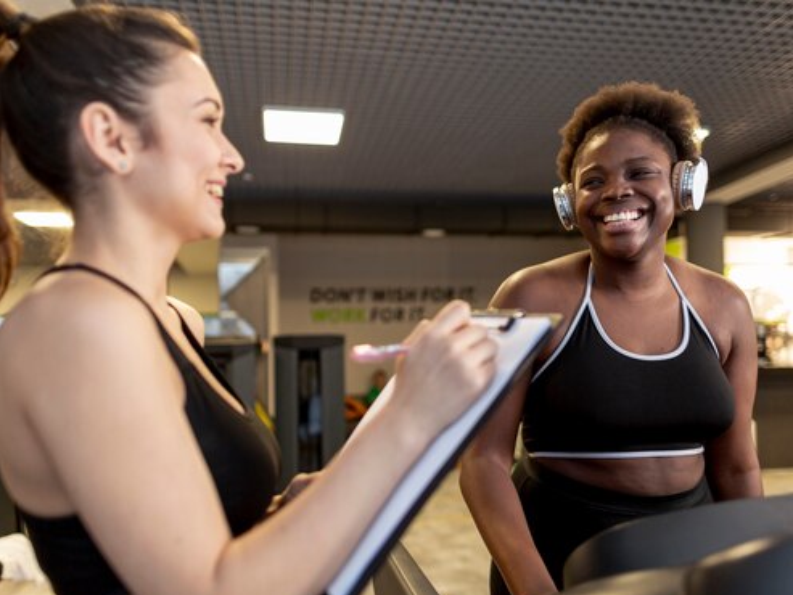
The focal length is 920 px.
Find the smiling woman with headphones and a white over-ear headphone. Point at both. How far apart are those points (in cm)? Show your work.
Smiling woman with headphones: pixel (616, 357), depth ≈ 122.1 cm
White over-ear headphone: pixel (681, 190), depth ≈ 129.1 cm
Offset in the image plane ≈ 25.7 cm
Depth offset = 129.1 - 122.1 = 7.0 cm
Distance = sqrt(offset in the image plane^2 + depth offset^2) = sqrt(25.7^2 + 7.0^2) = 26.6 cm
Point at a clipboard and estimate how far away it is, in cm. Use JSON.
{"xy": [430, 465], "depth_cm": 71.2}
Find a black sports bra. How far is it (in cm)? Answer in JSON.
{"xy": [222, 457], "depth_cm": 81.4}
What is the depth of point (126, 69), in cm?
80.2
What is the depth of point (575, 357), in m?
1.218
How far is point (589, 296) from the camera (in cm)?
126.6
